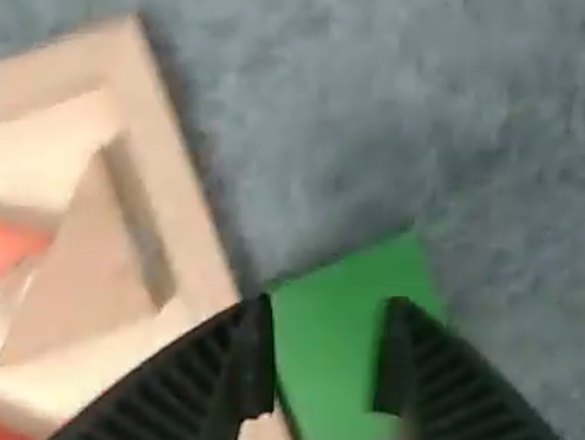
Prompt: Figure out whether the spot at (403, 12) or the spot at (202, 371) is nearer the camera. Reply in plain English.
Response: The spot at (202, 371) is closer.

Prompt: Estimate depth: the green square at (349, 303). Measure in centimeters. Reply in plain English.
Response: The depth is 15.4 centimeters.

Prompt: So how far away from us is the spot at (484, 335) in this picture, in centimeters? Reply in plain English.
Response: 16.3 centimeters.

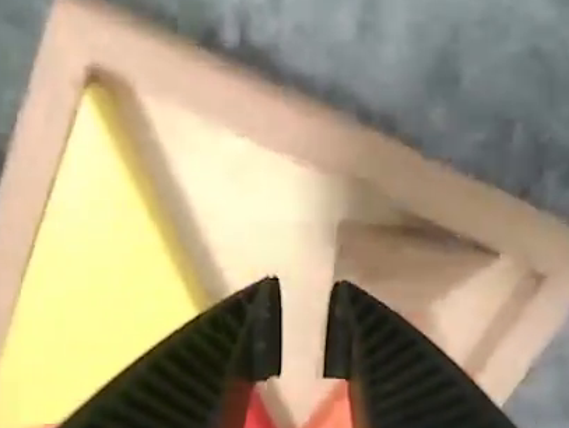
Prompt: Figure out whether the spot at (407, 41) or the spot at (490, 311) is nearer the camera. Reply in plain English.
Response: The spot at (407, 41) is closer.

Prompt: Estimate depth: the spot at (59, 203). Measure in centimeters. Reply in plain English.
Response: The depth is 13.1 centimeters.

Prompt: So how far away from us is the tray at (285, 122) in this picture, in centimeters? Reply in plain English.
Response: 12.3 centimeters.

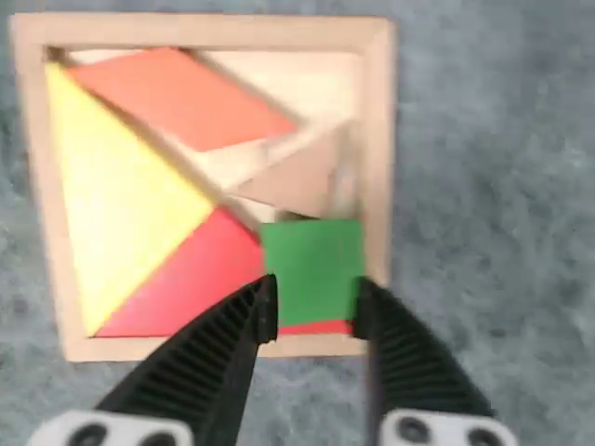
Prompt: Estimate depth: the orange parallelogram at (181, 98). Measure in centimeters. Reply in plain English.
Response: The depth is 14.2 centimeters.

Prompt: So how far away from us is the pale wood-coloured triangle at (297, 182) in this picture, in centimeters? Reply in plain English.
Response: 15.3 centimeters.

